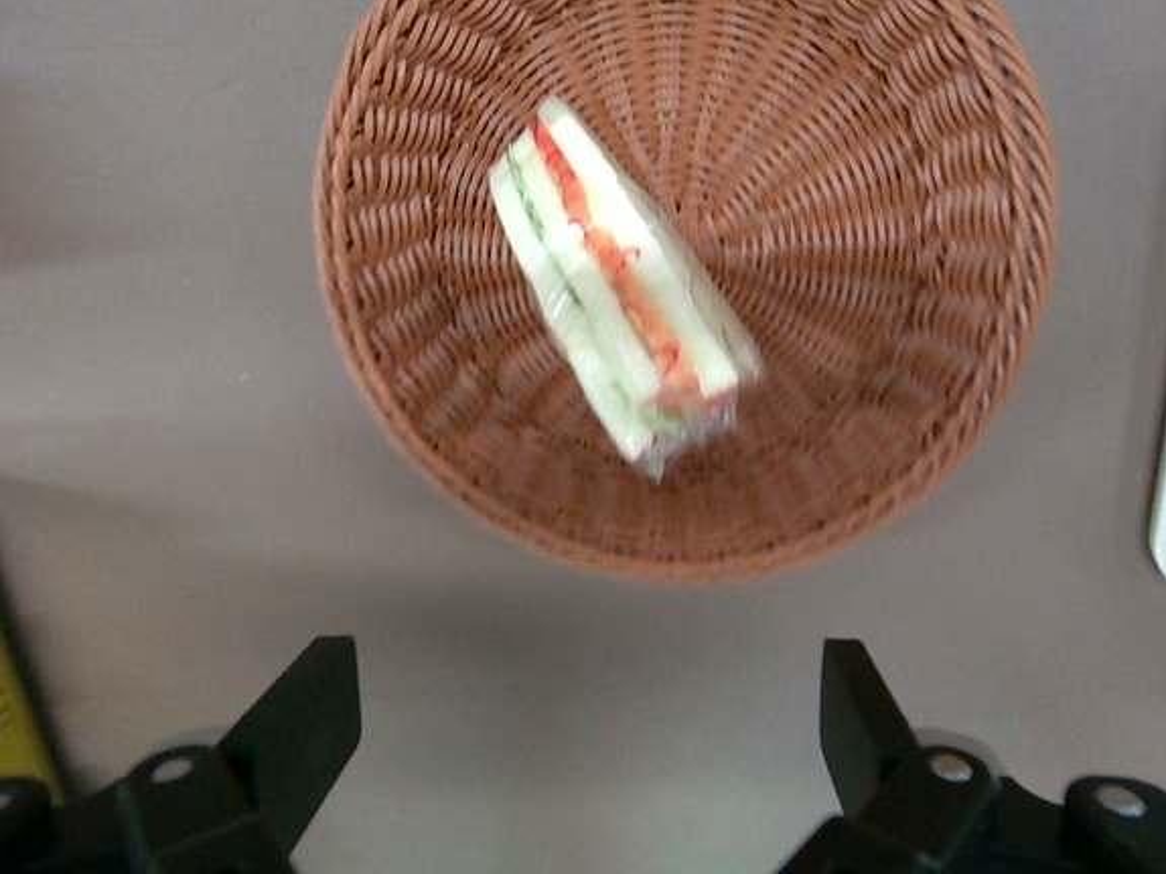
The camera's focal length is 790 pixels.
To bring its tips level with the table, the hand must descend nine inches.
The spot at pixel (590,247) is three inches above the table.
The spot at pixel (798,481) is one inch above the table.
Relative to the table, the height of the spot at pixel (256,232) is zero inches.
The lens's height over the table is fourteen inches.
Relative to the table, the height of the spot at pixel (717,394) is five inches.
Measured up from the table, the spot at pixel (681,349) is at five inches.
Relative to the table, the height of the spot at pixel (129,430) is zero inches.
